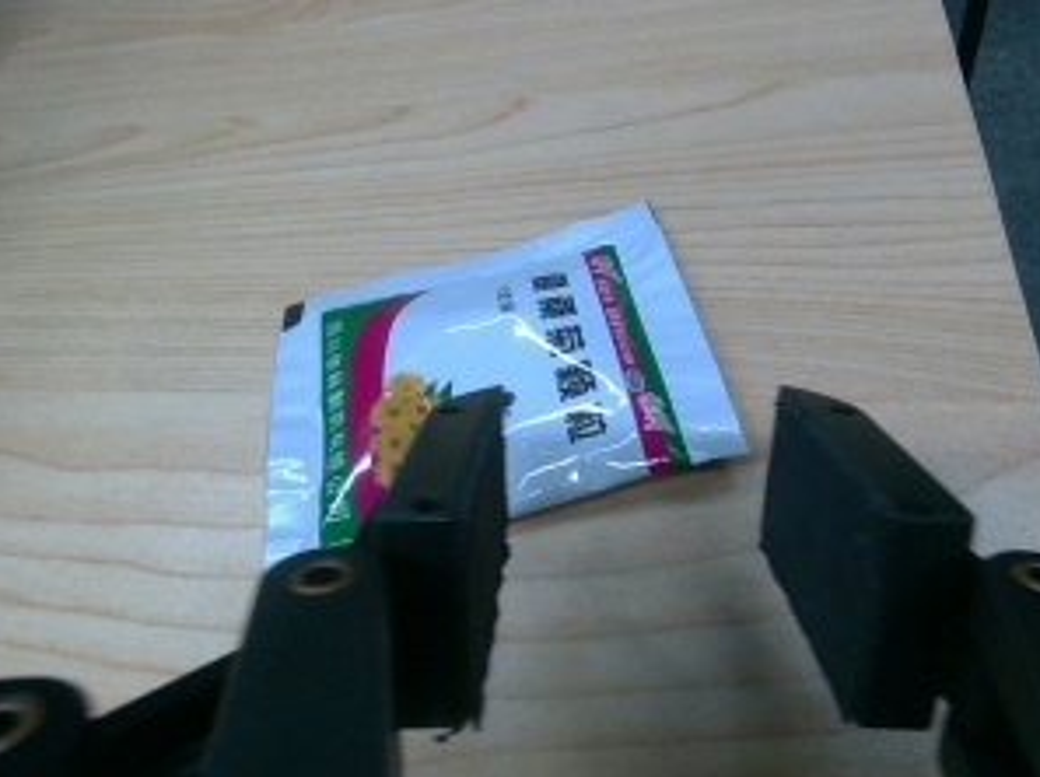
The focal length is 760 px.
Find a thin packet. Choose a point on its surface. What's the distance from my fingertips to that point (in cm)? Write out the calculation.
Where the fingertips would meet: pixel (622, 463), depth ~ 11.2 cm
Thin packet: pixel (555, 320), depth ~ 14.8 cm
Forward = object depth - fingertip depth = 14.8 - 11.2 = 3.6 cm
Right of the fingertips ~ -1.0 cm
Down from the fingertips ~ -2.6 cm
Total distance = sqrt(forward**2 + right**2 + down**2) = sqrt(3.6**2 + (-1.0)**2 + (-2.6)**2) = 4.6 cm
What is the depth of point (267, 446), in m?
0.151
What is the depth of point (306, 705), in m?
0.053
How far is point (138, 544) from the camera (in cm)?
14.3
